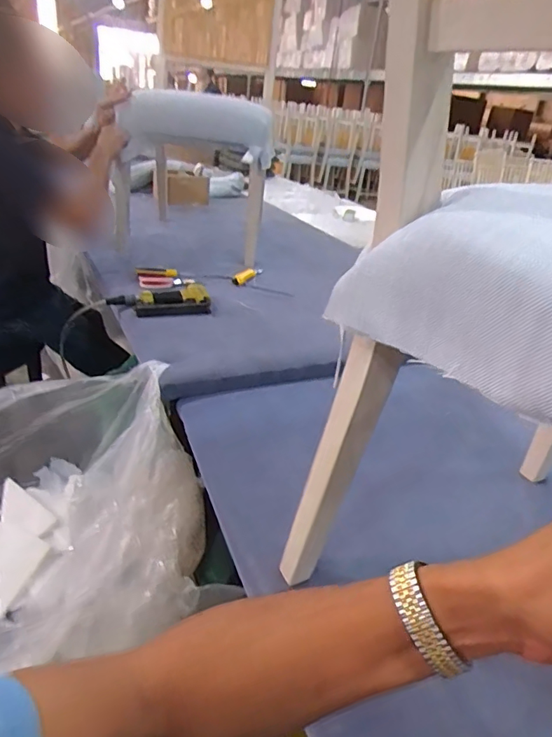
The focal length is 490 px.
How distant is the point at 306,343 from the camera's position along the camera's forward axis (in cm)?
134.9

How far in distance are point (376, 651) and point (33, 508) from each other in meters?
0.949

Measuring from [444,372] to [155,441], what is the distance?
26.82 inches

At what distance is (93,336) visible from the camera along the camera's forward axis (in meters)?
1.627

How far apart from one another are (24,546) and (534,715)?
906mm

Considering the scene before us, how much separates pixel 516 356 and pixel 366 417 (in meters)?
0.216

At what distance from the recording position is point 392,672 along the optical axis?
0.897ft

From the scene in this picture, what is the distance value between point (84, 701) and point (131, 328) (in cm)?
105.8

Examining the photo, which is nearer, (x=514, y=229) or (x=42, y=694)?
(x=42, y=694)

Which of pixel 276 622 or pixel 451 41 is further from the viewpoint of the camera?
pixel 451 41

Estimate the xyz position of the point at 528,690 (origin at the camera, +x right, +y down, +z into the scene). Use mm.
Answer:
(272, 346, 528)

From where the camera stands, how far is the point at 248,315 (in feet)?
4.395

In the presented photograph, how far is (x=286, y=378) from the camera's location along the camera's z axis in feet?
3.519

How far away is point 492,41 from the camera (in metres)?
0.310

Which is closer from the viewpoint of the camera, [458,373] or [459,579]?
[459,579]

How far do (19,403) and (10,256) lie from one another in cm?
53.0

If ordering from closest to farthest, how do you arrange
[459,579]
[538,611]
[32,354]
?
[538,611], [459,579], [32,354]

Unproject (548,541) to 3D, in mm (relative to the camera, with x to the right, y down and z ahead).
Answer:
(138, 88, 249)

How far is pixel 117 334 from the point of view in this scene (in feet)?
8.098

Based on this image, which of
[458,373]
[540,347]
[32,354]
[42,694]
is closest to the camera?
[42,694]

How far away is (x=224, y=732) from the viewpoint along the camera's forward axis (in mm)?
293

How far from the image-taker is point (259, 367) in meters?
1.077

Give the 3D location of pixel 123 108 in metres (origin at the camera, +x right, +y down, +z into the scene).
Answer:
(-0.519, -0.881, 1.664)
